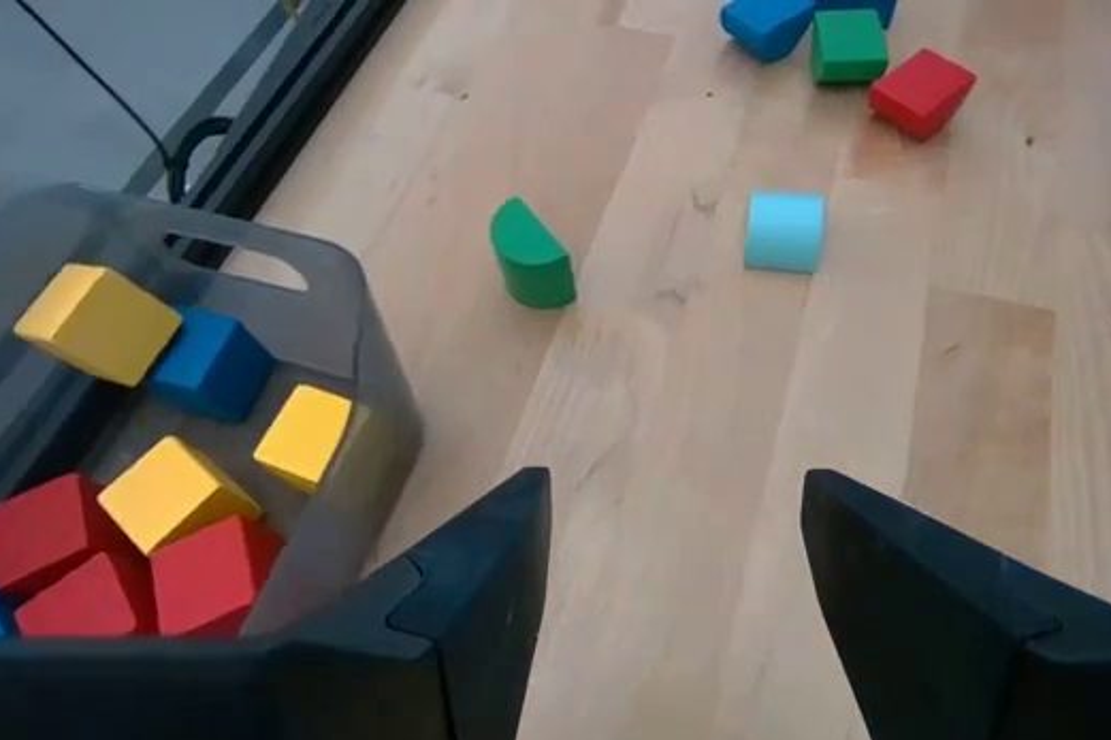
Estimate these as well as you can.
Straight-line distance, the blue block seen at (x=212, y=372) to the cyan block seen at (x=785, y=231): 224 mm.
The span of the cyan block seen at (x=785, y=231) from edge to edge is 30 mm.
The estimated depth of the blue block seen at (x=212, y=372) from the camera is 249 mm.
